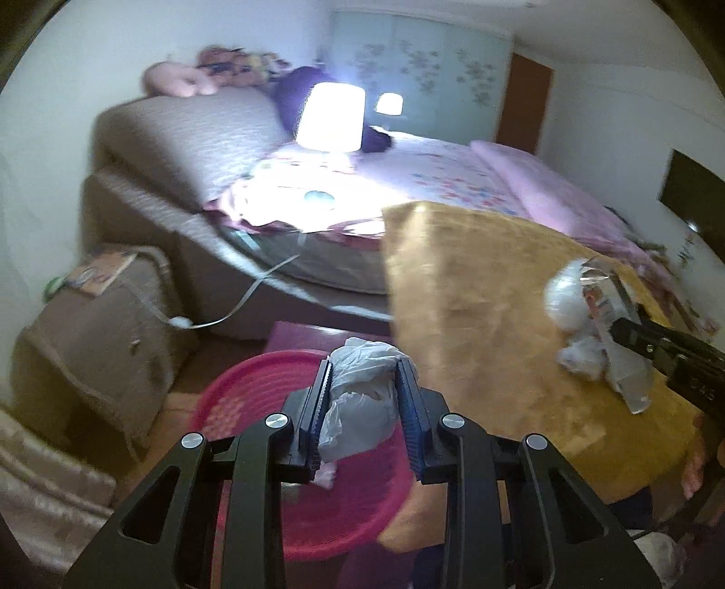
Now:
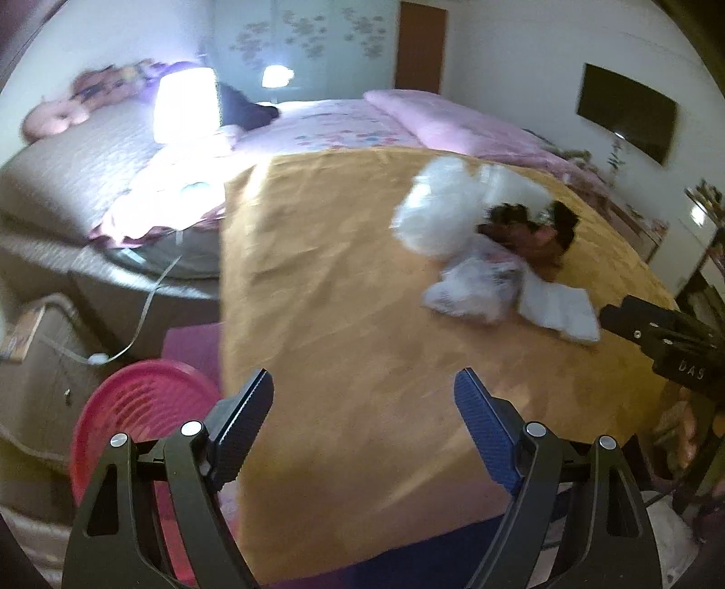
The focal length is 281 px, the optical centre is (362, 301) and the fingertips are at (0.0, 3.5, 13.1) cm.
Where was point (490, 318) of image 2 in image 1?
[592, 378]
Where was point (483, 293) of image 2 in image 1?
[592, 361]
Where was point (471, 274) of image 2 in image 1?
[588, 346]
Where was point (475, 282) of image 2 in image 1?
[589, 352]
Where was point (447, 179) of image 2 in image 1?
[581, 277]
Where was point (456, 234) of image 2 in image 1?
[580, 316]
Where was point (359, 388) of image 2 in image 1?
[521, 406]
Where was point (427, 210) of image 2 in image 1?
[567, 296]
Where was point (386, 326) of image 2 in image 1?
[535, 370]
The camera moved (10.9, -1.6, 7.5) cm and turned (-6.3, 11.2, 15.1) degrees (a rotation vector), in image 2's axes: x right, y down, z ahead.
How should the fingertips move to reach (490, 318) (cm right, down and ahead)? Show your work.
In image 1: (592, 378)
Lens distortion: too large to triangulate
Estimated depth ≈ 17.3 cm
Right of the camera ≈ 8.6 cm
Down from the camera ≈ 1.1 cm
Offset = (right, down, depth) - fingertips = (8.6, 1.1, 17.3) - (0.0, 3.5, 13.1) = (8.6, -2.4, 4.2) cm
Between the fingers? no
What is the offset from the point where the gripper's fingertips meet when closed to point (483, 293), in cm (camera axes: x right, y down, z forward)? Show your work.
In image 1: (592, 361)
Lens distortion: too large to triangulate
Estimated depth ≈ 16.8 cm
Right of the camera ≈ 7.8 cm
Down from the camera ≈ -0.5 cm
Offset = (right, down, depth) - fingertips = (7.8, -0.5, 16.8) - (0.0, 3.5, 13.1) = (7.8, -4.0, 3.7) cm
Between the fingers? no
